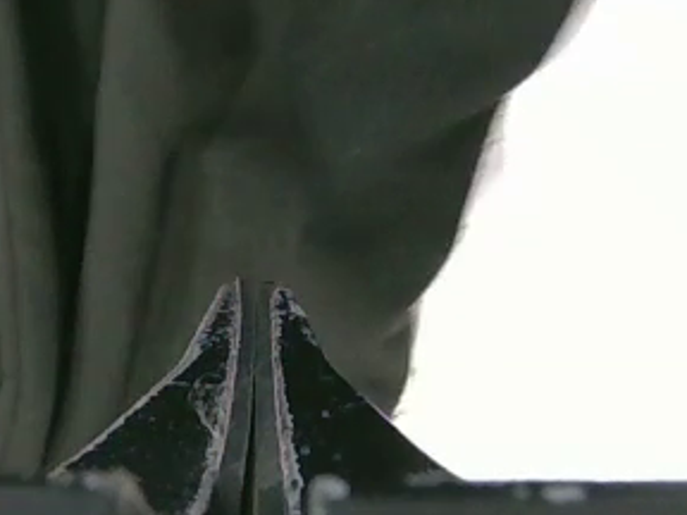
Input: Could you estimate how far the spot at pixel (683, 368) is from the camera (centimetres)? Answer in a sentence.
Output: The distance between the lens and the spot at pixel (683, 368) is 16.3 cm.
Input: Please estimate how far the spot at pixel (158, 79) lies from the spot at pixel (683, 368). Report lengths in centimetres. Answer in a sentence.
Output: Measured point to point, the spot at pixel (158, 79) and the spot at pixel (683, 368) are 10.1 cm apart.
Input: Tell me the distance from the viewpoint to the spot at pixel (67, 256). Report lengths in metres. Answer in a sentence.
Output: Seen from the camera, the spot at pixel (67, 256) lies at a depth of 0.183 m.
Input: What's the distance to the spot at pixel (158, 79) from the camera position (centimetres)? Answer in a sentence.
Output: In camera coordinates, the spot at pixel (158, 79) has a depth of 15.2 cm.
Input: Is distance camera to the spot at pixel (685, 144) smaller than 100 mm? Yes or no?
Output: no
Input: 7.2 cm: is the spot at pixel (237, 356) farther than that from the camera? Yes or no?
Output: yes
